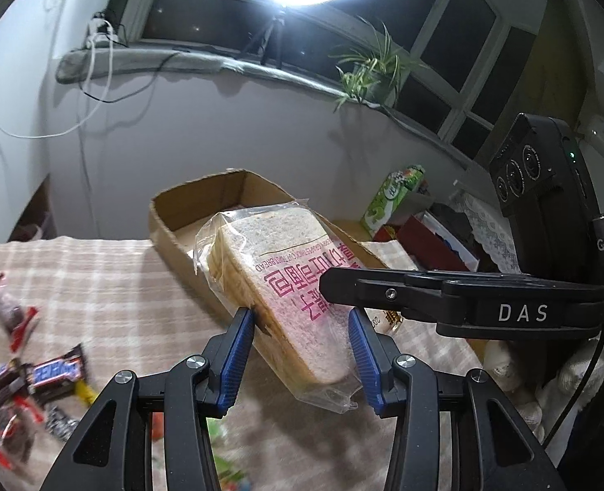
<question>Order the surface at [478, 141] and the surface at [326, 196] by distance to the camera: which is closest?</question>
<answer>surface at [326, 196]</answer>
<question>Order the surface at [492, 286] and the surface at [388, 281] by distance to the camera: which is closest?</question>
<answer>surface at [492, 286]</answer>
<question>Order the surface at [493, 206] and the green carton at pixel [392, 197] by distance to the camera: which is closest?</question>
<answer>green carton at pixel [392, 197]</answer>
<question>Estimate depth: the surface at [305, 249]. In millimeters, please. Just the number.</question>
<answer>150</answer>
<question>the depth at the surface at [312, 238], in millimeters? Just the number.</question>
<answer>160</answer>
